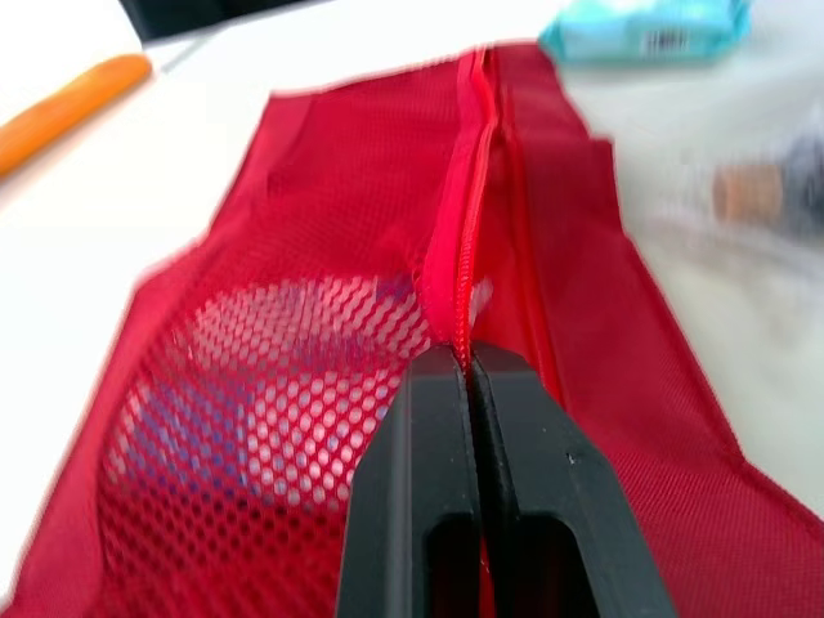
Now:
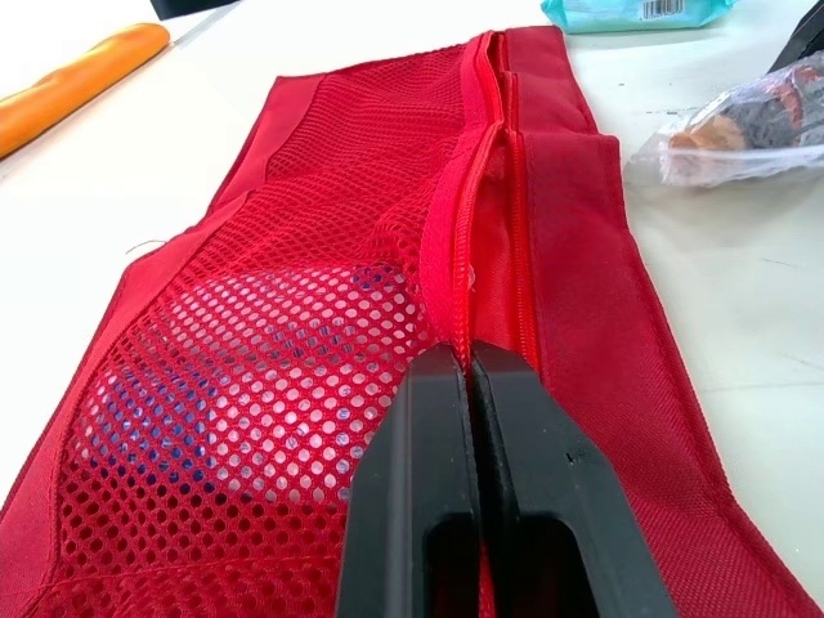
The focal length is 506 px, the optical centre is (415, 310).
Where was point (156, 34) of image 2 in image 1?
[137, 65]
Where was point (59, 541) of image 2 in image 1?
moved
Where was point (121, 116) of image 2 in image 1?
[100, 153]
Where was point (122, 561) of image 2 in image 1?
moved
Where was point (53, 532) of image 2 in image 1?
moved
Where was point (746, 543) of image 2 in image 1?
on the gripper
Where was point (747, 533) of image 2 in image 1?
on the gripper
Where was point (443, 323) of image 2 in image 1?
on the gripper
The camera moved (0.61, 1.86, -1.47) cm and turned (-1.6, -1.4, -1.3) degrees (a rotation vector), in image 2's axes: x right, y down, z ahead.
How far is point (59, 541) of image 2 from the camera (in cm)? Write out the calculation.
Same point in image 1: it moved, so can't triangulate
Depth by eye ≈ 10.8 cm
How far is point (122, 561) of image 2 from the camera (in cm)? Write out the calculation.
Same point in image 1: it moved, so can't triangulate
Depth by eye ≈ 10.3 cm
